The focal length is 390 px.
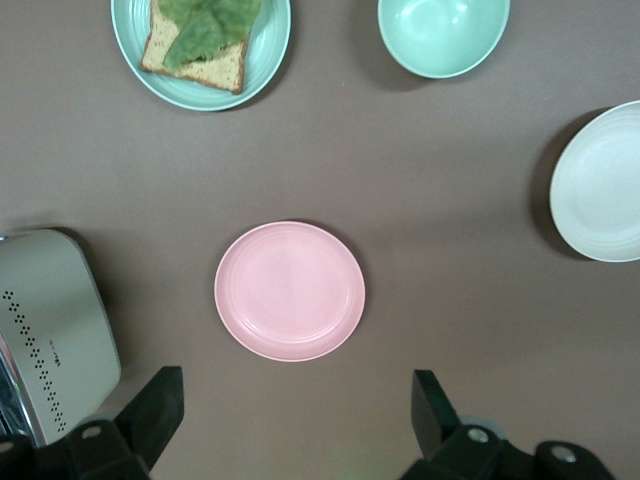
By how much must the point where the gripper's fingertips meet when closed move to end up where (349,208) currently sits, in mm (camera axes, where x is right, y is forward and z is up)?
(44, 339, 109)

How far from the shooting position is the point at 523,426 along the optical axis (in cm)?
58.3

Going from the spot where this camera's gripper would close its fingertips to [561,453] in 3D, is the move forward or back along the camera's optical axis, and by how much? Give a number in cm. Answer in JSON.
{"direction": "back", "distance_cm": 6.7}

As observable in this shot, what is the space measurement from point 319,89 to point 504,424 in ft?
1.807

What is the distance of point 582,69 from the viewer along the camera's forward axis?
1.503 feet

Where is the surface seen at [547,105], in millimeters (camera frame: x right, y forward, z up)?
(274, 468, 169)

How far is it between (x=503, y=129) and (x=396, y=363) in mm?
345

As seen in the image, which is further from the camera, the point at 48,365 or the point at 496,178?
the point at 496,178

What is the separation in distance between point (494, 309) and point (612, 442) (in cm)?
29.7

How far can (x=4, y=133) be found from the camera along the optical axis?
1.578 ft

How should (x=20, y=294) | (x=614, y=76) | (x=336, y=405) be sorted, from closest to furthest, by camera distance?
1. (x=20, y=294)
2. (x=614, y=76)
3. (x=336, y=405)

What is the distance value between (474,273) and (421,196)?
0.428 feet

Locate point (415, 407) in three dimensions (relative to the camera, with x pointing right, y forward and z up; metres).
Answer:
(0.035, 0.146, -0.062)

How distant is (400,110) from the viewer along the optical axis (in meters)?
0.472

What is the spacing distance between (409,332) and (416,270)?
92mm

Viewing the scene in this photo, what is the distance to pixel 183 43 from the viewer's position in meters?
0.422

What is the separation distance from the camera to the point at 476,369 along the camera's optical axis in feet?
1.836

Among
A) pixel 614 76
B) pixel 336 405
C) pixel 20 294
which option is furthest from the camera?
pixel 336 405

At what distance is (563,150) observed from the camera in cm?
48.1

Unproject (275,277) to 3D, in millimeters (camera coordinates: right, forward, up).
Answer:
(-64, 524, -45)

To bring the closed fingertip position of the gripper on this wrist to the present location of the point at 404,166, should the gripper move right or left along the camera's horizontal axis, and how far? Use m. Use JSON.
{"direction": "right", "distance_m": 0.113}

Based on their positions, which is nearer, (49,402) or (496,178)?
(49,402)

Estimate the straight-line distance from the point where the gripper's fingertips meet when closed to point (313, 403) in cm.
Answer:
44.9

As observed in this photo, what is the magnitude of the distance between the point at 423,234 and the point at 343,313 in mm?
150

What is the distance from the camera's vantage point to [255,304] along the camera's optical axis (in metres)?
0.533

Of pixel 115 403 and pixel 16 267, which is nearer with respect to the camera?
pixel 16 267

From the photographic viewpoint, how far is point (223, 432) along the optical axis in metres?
0.591
